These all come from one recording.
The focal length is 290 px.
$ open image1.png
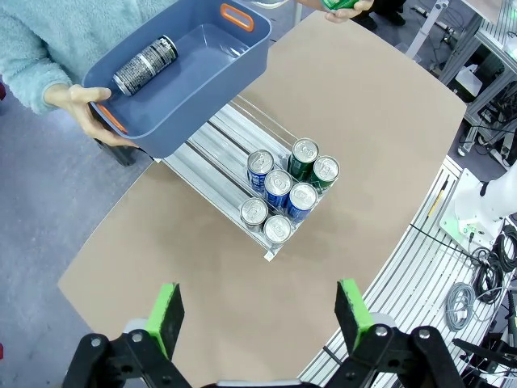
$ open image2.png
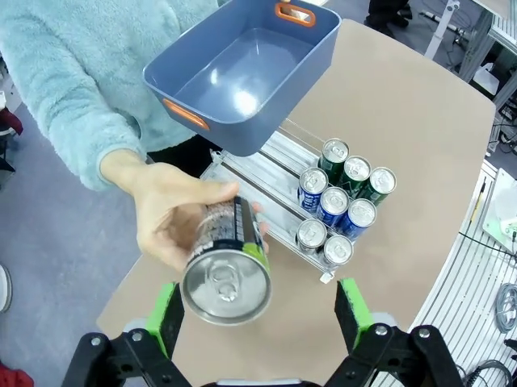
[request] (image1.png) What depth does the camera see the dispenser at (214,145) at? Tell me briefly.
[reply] About 69.6 cm from the camera.
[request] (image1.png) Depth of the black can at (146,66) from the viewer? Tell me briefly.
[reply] It's 42.5 cm away.
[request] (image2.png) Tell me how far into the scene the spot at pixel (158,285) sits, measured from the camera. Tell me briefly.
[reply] Roughly 61.9 cm from the viewpoint.
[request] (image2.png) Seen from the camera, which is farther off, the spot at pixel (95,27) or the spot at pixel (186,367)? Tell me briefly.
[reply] The spot at pixel (186,367), I'd say.
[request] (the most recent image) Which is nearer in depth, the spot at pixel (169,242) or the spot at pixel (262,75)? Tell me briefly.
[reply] I'd say the spot at pixel (169,242).
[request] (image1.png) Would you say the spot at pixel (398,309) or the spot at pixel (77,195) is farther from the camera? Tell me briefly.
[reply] the spot at pixel (77,195)
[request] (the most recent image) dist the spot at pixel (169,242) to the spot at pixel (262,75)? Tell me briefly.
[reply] That's roughly 33.3 cm.
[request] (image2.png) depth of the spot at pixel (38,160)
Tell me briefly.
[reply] The depth is 186.6 cm.
